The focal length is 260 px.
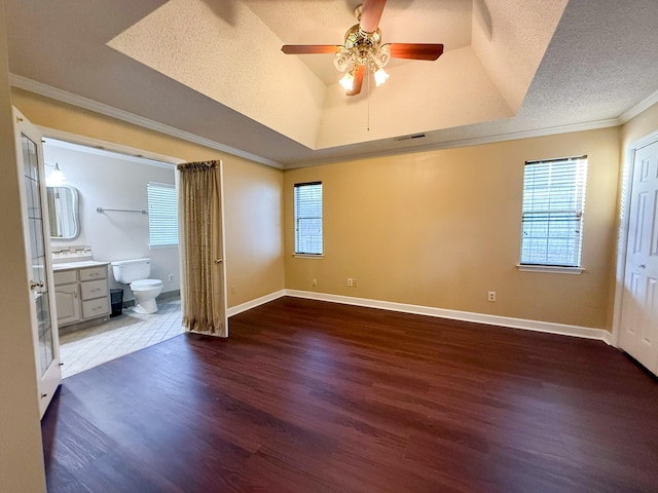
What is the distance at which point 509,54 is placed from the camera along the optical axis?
2137 mm

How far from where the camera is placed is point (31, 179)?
196 centimetres

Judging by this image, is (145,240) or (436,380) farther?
(145,240)

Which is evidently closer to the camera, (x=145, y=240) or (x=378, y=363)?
(x=378, y=363)

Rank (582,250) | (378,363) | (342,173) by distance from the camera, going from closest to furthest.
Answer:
(378,363) < (582,250) < (342,173)

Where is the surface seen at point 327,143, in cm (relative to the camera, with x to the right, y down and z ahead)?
(-2, -151, 375)

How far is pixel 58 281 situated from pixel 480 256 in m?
5.40

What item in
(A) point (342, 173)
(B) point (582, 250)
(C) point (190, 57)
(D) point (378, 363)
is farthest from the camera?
(A) point (342, 173)

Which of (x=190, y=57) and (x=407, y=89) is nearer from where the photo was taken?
(x=190, y=57)

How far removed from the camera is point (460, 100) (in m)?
2.90

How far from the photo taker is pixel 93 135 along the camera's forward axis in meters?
2.45

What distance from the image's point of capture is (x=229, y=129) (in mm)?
3100

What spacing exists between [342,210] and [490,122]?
7.57 ft

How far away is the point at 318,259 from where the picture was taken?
15.3 ft

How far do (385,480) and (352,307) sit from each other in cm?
291

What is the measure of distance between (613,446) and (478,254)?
2259 millimetres

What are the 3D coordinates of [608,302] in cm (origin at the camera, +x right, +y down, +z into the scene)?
(320, 64, 294)

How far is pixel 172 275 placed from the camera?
4.93m

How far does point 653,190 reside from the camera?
2.32 metres

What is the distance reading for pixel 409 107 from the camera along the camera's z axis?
123 inches

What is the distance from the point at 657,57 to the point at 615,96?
0.64m

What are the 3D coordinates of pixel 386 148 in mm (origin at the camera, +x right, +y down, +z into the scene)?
(852, -1467, 3820)

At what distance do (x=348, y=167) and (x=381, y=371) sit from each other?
123 inches
